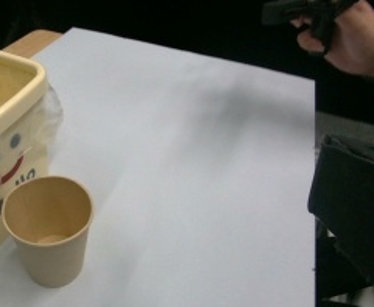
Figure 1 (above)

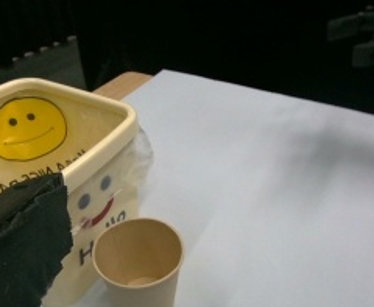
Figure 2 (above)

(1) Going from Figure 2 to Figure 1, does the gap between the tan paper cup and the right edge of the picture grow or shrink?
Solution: Grow
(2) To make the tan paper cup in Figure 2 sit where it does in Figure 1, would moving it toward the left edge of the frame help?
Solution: Yes
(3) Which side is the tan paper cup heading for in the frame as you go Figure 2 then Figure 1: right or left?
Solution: Left
